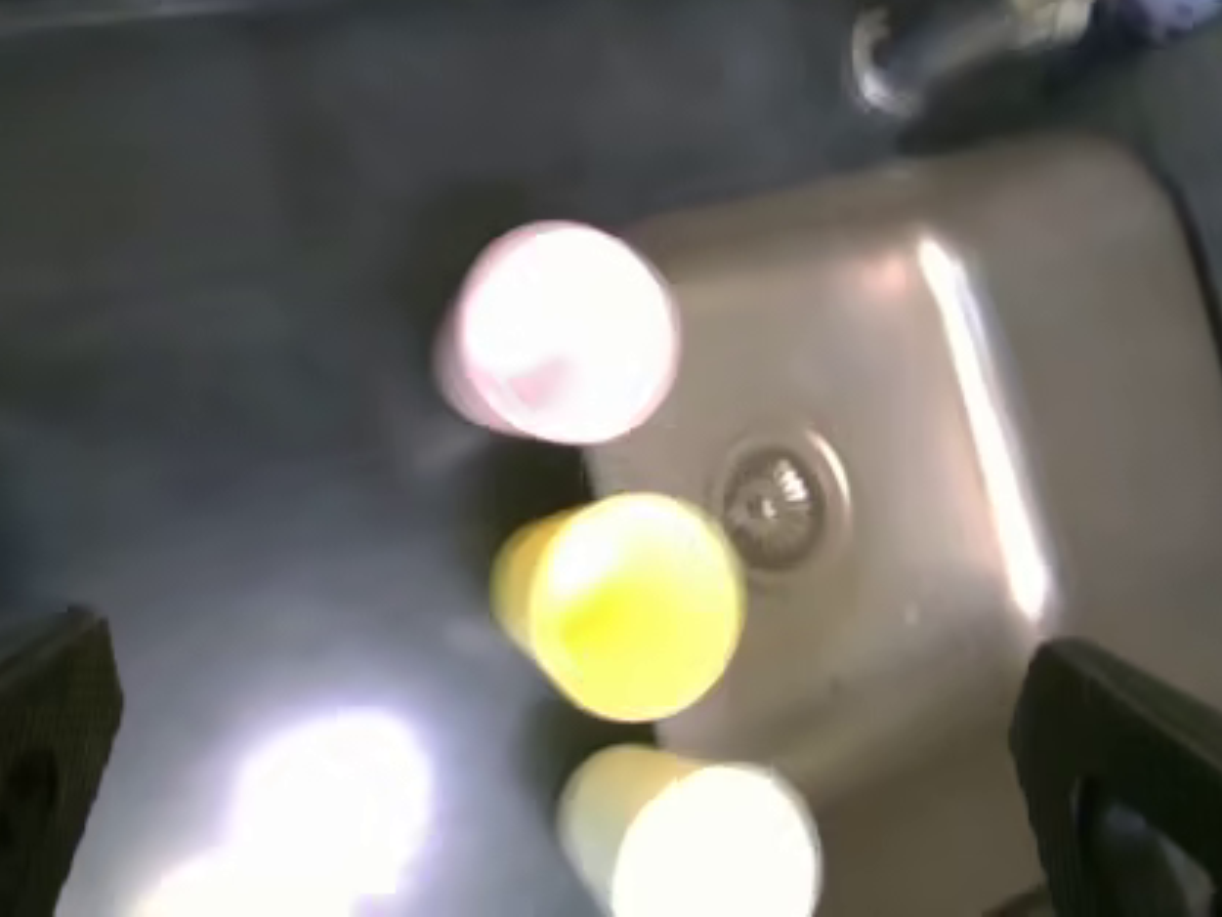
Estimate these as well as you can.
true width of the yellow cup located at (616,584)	3 inches.
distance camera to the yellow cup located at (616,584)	14 inches.
